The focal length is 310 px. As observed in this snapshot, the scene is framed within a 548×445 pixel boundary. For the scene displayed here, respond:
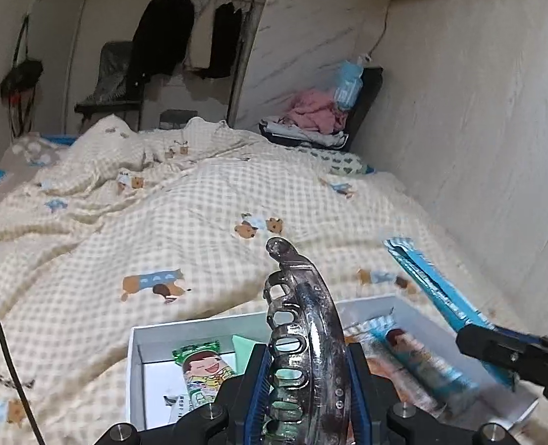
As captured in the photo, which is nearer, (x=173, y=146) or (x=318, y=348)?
(x=318, y=348)

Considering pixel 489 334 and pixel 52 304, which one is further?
pixel 52 304

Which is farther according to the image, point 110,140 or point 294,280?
point 110,140

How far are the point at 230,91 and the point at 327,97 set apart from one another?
3.581 feet

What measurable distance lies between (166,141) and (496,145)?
1.022m

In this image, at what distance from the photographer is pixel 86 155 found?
65.9 centimetres

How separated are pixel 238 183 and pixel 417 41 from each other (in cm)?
127.4

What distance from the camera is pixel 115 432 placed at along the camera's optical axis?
60 mm

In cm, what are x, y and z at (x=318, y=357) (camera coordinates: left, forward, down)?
(-1.5, 9.6, 4.6)

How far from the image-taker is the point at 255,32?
174.1cm

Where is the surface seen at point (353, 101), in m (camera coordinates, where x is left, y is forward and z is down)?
(-0.392, 1.477, -0.651)

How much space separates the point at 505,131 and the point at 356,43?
57.39 inches

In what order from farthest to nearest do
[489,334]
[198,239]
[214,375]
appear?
[198,239] > [214,375] > [489,334]

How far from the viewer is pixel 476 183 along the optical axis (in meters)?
0.801

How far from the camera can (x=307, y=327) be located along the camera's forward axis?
0.350 feet

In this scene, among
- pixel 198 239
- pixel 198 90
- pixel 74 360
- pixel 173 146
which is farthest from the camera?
pixel 198 90

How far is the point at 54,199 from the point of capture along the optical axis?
0.479 meters

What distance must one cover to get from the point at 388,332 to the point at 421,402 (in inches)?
3.53

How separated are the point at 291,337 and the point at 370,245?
358 millimetres

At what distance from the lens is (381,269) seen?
38.0 centimetres

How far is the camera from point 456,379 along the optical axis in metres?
0.194

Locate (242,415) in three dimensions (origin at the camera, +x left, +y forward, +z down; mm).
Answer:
(10, 70, 51)

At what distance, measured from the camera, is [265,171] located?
0.552 metres
